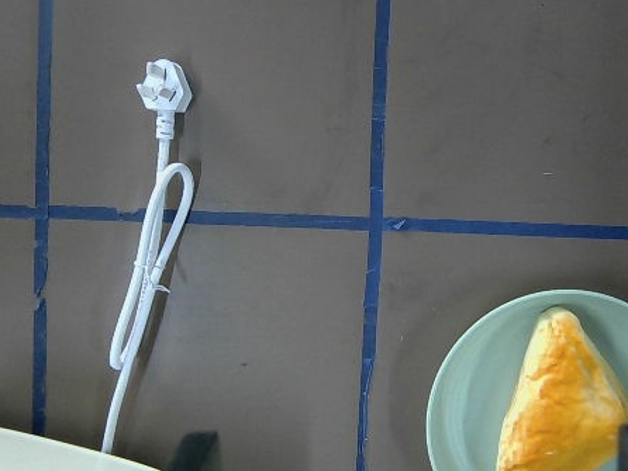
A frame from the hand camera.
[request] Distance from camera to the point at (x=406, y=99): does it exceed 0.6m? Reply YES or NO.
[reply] NO
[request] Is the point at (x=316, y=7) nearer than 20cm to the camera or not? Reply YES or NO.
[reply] NO
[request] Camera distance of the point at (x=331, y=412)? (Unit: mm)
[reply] 497
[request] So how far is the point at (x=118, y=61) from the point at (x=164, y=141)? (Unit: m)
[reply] 0.068
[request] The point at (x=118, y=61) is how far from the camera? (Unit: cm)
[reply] 48.0
